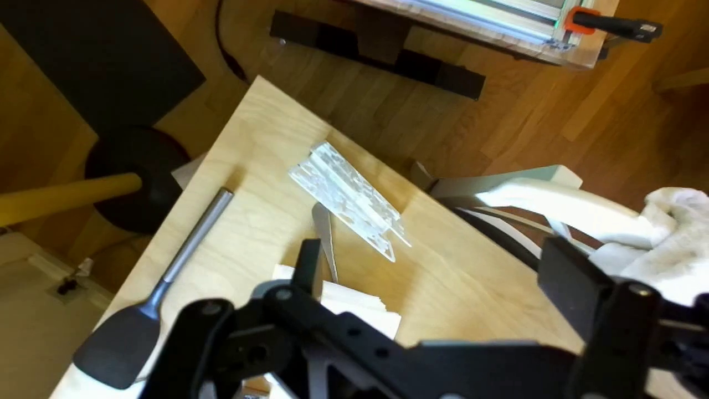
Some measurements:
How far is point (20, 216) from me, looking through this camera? 0.911 m
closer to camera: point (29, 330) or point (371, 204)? point (371, 204)
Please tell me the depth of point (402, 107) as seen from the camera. 1.323 m
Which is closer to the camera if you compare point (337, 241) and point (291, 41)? point (337, 241)
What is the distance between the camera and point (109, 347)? 0.581 m
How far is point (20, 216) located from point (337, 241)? 0.791 m
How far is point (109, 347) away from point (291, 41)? 0.919 m
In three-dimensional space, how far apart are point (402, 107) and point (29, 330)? 1.270 m
